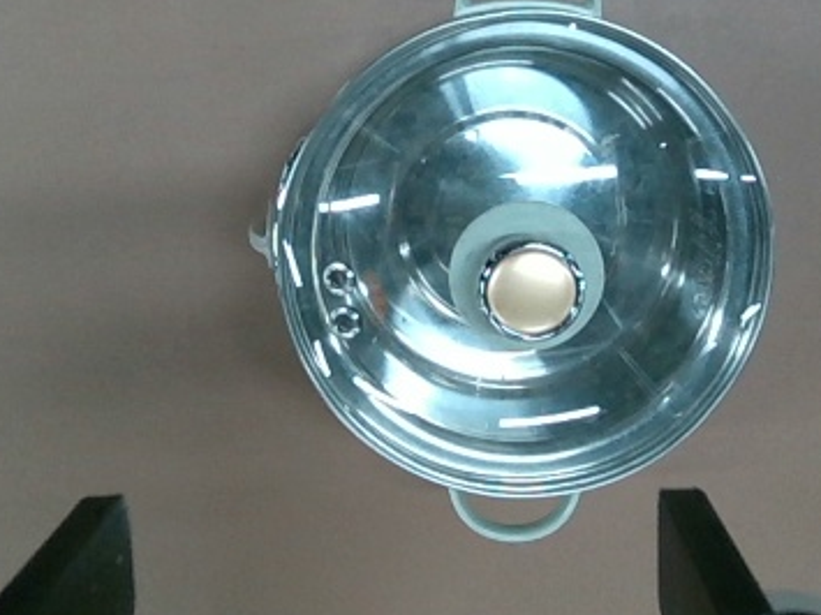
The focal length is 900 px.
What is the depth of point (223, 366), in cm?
58.1
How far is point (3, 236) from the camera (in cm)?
57.0
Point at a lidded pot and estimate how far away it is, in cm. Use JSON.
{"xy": [521, 264], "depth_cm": 38.3}
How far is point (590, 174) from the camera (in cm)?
53.6
